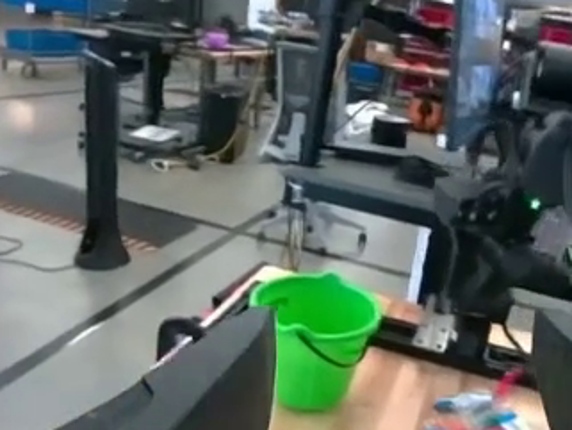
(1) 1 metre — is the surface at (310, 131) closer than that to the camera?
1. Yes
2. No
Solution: 2. No
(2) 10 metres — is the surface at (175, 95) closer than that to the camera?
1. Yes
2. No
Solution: 1. Yes
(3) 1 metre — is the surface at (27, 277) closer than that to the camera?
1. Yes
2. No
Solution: 2. No
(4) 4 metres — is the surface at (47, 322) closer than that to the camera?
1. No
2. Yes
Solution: 2. Yes
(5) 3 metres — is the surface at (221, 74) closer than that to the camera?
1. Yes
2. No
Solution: 2. No
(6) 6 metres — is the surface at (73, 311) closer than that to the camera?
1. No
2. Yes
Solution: 2. Yes
